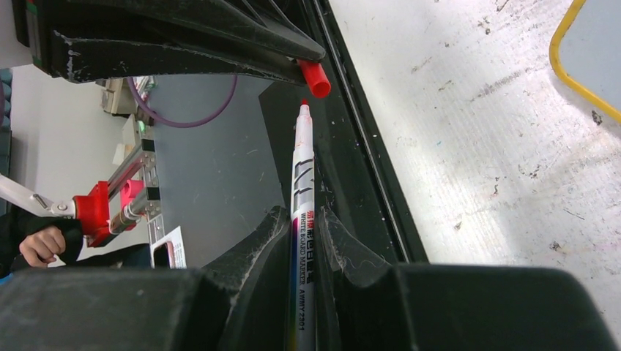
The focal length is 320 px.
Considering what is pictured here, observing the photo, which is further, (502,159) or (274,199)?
(274,199)

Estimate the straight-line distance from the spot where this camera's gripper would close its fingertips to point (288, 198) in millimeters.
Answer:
273

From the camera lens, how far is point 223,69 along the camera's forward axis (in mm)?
167

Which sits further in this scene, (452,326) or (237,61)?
(237,61)

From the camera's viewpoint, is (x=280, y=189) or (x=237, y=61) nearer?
(x=237, y=61)

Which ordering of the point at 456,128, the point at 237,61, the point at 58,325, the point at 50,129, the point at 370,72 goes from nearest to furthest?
1. the point at 58,325
2. the point at 237,61
3. the point at 456,128
4. the point at 370,72
5. the point at 50,129

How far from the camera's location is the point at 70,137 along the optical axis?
228.1 cm

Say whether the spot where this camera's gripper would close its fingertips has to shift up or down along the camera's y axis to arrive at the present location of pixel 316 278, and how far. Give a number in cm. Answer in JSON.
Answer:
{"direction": "down", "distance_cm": 1.8}

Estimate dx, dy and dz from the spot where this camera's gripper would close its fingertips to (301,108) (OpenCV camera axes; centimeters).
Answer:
(0.0, -5.2, 1.4)

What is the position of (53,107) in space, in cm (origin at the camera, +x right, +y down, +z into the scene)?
(-182.4, -48.1, 224.5)

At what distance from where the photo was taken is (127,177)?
0.854m

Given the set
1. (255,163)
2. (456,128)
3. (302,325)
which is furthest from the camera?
(255,163)

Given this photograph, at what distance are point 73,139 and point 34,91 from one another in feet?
1.296

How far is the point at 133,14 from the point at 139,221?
777 millimetres

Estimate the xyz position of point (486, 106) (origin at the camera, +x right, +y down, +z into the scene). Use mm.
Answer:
(153, -59, 270)

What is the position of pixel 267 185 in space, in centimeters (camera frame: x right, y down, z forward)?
(-5.7, 1.5, 45.4)

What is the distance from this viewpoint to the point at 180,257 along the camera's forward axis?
61.5 cm

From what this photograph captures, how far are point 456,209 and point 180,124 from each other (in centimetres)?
55.3

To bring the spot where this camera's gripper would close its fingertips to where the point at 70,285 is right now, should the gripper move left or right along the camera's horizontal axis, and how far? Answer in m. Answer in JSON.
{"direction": "left", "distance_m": 0.020}

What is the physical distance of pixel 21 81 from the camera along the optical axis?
215.7 centimetres

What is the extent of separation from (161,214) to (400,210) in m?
0.561

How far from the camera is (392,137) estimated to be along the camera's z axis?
0.329m

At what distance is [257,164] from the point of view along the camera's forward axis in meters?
0.473

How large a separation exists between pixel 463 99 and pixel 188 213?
510mm

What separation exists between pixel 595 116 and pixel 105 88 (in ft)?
9.372

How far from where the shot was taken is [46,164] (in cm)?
214.5

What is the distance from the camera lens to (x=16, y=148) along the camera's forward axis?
205.7cm
